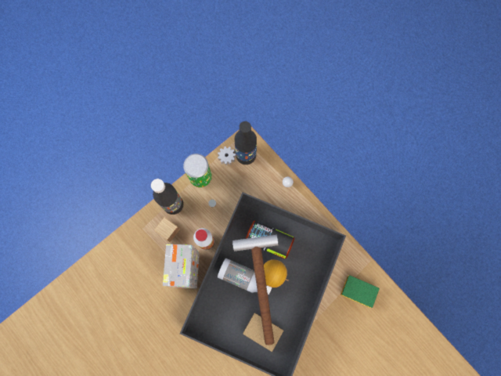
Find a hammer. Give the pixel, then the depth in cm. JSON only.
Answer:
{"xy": [260, 278], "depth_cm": 117.2}

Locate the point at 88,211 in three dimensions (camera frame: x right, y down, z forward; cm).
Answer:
(-78.9, 11.2, 228.2)

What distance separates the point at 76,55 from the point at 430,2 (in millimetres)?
1916

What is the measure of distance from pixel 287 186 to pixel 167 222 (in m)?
0.349

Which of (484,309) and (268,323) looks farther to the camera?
(484,309)

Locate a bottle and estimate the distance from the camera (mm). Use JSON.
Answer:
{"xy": [167, 197], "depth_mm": 1175}

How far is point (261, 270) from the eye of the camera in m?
1.169

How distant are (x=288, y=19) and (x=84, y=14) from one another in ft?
3.595

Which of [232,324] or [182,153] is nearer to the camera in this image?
[232,324]

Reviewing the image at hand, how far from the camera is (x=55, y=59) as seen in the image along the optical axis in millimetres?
2470

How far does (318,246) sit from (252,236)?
19.7cm

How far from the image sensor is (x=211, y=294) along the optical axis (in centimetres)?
128.0

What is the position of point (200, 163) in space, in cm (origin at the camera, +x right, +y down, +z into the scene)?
(-13.3, -6.5, 124.2)

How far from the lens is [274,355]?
48.96 inches

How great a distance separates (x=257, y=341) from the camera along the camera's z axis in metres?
1.226

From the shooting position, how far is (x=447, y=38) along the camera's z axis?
2.495 meters

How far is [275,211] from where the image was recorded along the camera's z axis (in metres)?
1.311

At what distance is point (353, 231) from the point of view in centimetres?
225.8
